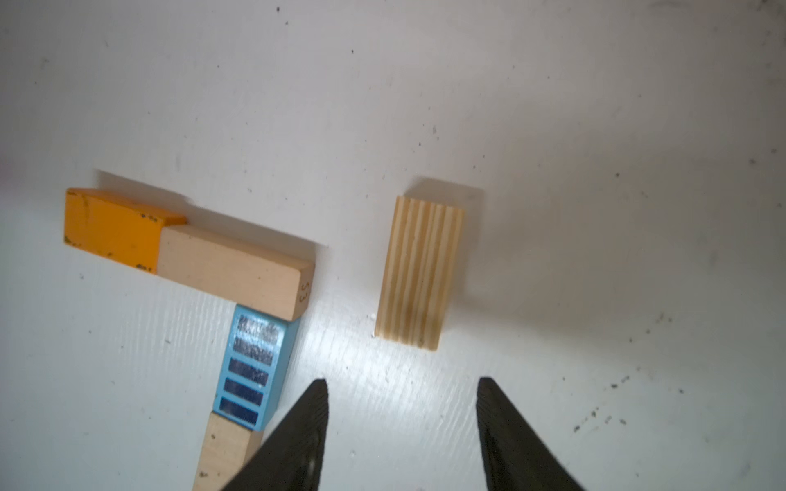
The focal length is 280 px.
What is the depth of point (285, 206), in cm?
14.4
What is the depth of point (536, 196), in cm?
12.9
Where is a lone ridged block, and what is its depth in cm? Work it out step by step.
Position in the image: (418, 272)
Endpoints: (405, 344), (432, 202)
Size in pixels = √((432 - 405)² + (344 - 202)²) = 145 px
True size ≈ 6.2 cm
Depth = focal length · true size / size in pixels = 280 · 6.2 / 145 = 12.0 cm
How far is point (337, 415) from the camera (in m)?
0.154
